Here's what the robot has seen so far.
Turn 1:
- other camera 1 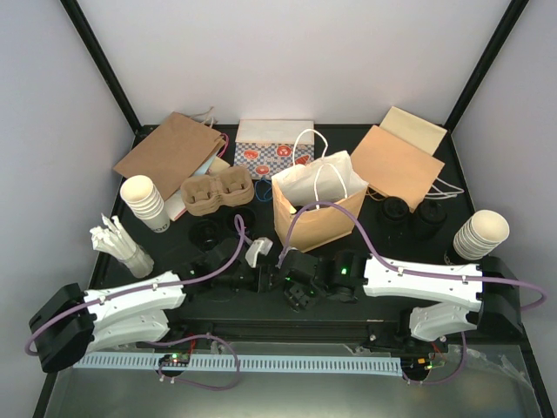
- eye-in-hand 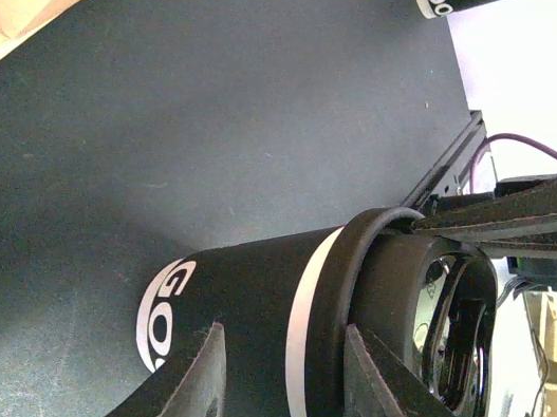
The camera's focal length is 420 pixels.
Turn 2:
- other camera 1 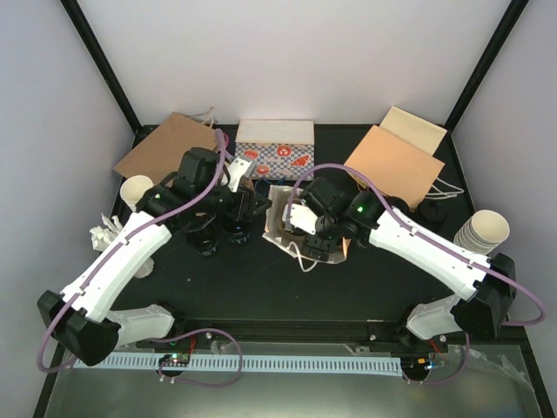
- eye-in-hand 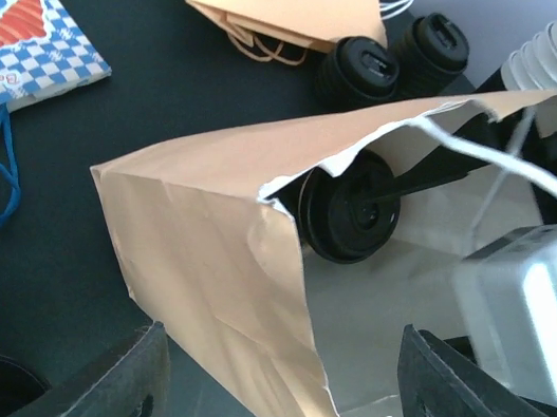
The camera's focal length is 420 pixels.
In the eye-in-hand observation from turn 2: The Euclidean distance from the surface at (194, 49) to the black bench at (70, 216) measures 23.1 centimetres.
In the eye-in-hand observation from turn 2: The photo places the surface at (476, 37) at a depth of 65.9 centimetres.
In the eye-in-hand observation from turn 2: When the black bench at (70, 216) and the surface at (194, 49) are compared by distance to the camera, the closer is the black bench at (70, 216).
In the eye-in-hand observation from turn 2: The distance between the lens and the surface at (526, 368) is 11.0 centimetres.
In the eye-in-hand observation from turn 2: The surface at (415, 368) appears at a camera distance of 8.3 centimetres.
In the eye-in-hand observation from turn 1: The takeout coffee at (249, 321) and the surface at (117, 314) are 7.7 centimetres apart.
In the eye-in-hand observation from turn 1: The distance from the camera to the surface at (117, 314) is 16.9 centimetres.
